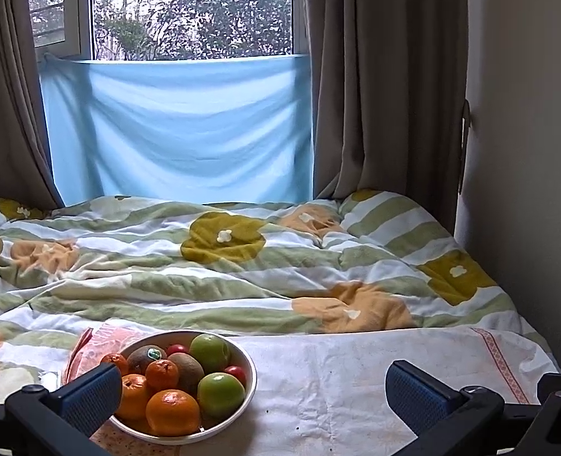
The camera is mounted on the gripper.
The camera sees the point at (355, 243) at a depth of 119.6 cm.
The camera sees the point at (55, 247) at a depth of 116.1 cm.
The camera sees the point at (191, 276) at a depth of 106.5 cm.
